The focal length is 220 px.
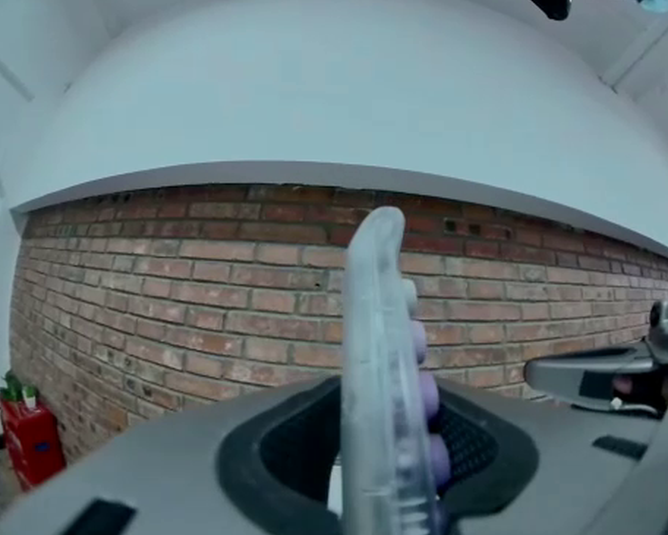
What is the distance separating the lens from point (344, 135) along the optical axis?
0.446 metres

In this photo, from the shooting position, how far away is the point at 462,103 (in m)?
0.458

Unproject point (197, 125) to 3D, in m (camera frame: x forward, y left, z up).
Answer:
(0.492, 0.369, 0.366)

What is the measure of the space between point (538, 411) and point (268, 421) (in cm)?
9.9

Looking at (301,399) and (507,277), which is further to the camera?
(507,277)

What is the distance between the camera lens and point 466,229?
52.3 cm

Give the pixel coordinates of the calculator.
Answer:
[383, 339]

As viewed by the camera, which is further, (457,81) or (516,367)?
(457,81)

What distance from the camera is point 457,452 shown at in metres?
0.065

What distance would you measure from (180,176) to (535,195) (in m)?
0.897

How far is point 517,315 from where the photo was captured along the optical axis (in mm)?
460

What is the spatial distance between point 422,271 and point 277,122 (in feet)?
1.634

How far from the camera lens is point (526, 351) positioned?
436mm

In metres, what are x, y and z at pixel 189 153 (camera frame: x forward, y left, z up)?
(0.470, 0.356, 0.272)

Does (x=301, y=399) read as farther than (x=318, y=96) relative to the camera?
No

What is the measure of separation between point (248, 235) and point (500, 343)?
70.8 cm

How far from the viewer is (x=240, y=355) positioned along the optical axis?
497mm

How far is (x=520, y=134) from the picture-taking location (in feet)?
1.411
